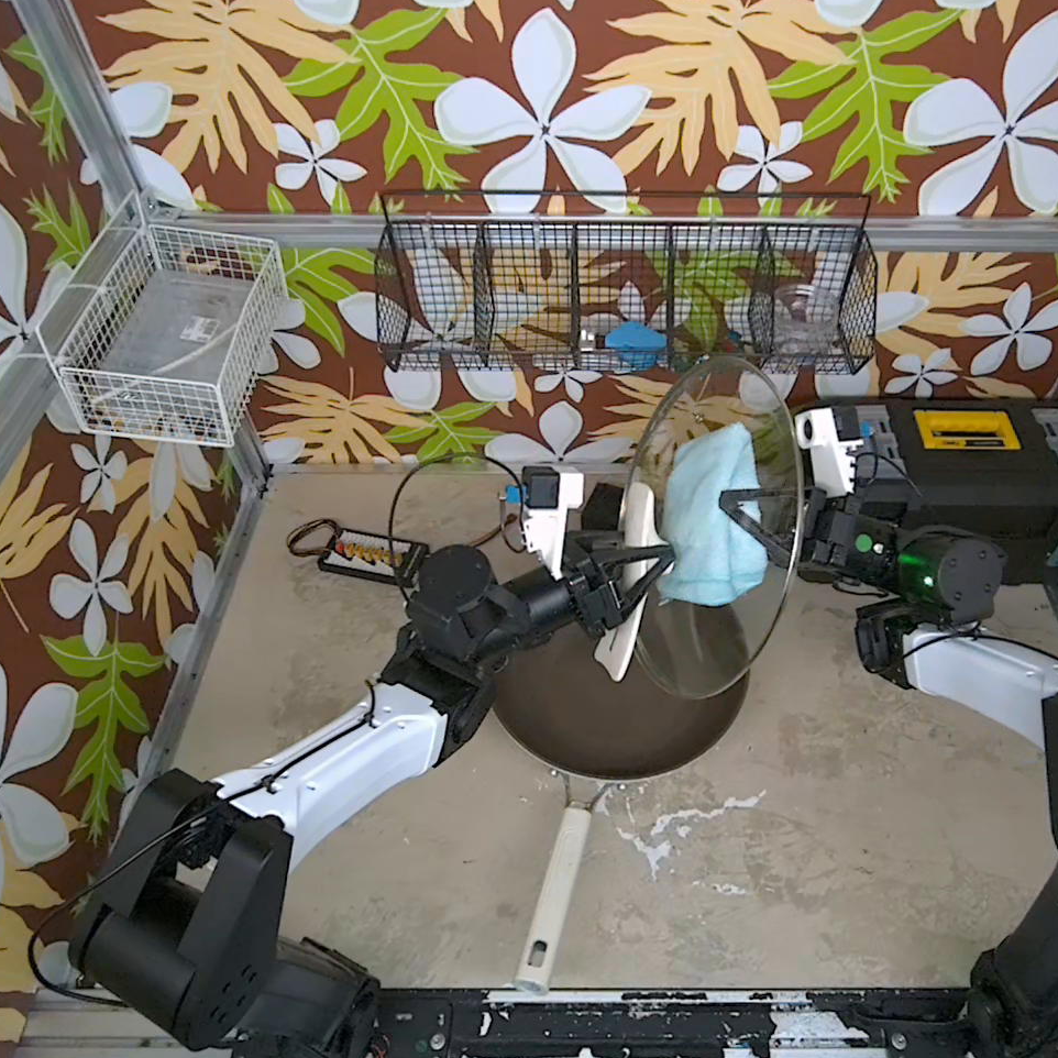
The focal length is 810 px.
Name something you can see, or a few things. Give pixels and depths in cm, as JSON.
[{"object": "black parallel charging board", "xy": [353, 553], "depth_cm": 110.8}, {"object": "black wire basket", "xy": [580, 282], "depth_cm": 98.6}, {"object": "black base rail", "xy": [399, 1038], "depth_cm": 75.3}, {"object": "black tool case", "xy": [1028, 472], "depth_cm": 99.9}, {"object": "dark frying pan", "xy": [594, 728], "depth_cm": 90.7}]
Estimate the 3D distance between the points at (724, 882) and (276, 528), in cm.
77.8
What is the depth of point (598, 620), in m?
0.673
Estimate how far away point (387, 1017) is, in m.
0.770
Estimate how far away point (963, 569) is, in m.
0.631
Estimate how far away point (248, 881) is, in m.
0.429
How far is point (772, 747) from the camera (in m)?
0.949
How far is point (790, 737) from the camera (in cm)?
95.6
